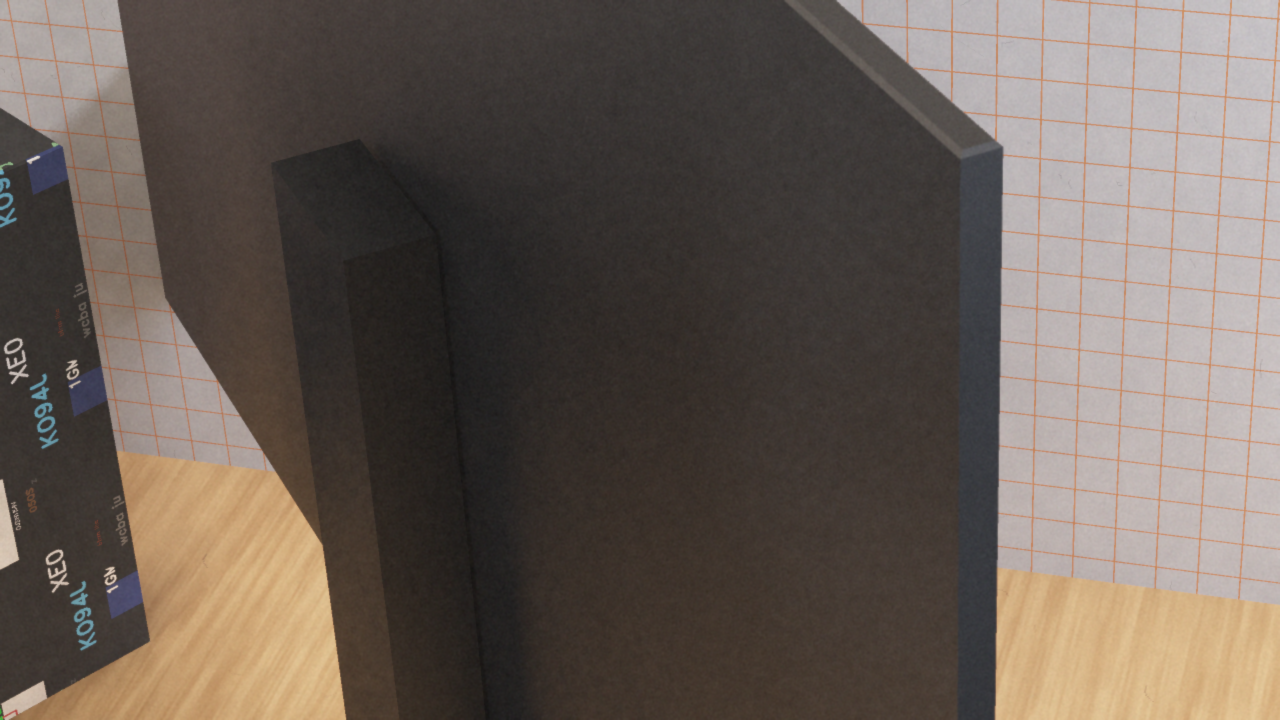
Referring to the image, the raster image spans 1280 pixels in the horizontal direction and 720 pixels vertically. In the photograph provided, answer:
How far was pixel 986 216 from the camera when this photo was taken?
528 mm

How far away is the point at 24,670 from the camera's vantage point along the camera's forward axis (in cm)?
109.1

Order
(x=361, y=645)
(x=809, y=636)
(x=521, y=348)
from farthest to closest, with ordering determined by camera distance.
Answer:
(x=361, y=645), (x=521, y=348), (x=809, y=636)

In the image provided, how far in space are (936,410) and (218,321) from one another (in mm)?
572

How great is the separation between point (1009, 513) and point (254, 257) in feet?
0.942

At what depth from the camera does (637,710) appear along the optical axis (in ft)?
2.521

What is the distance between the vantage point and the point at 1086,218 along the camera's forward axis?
1.047m

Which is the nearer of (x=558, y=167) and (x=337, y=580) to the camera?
(x=558, y=167)

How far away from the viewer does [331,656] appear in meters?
1.115

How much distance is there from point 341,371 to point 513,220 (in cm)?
10.4

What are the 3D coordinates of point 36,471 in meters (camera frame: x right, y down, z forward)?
(-0.199, 0.037, 1.059)

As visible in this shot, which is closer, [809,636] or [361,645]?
[809,636]

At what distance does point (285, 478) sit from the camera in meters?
1.063

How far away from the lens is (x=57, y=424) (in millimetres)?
1058

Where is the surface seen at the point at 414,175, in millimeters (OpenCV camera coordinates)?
(-58, -47, 818)

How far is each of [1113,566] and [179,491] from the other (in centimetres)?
34.8

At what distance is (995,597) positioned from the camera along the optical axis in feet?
1.883

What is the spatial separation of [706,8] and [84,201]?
59.8 centimetres

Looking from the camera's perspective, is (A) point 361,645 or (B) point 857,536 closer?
(B) point 857,536

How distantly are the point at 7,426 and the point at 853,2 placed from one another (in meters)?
0.307

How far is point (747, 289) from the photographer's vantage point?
2.045ft

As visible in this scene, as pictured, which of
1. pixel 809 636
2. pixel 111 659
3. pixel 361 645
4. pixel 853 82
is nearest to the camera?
pixel 853 82

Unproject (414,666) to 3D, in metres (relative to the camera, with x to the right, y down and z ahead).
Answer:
(-0.062, 0.084, 0.879)
